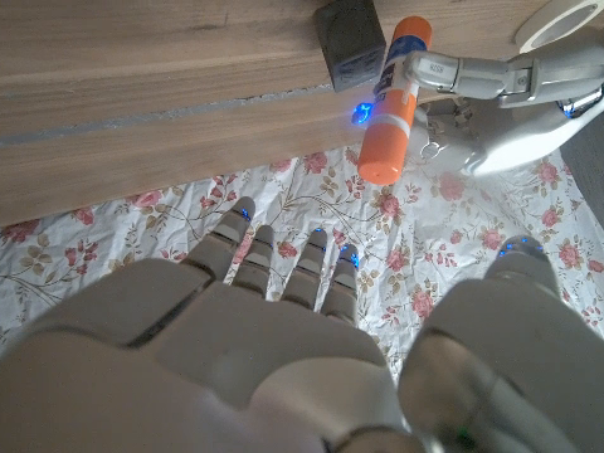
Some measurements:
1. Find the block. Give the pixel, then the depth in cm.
<350, 35>, 27cm
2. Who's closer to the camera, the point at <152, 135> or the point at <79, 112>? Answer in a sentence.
Between the point at <152, 135> and the point at <79, 112>, the one more in the foreground is the point at <79, 112>.
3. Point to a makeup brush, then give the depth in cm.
This image doesn't seem to have a makeup brush in it.
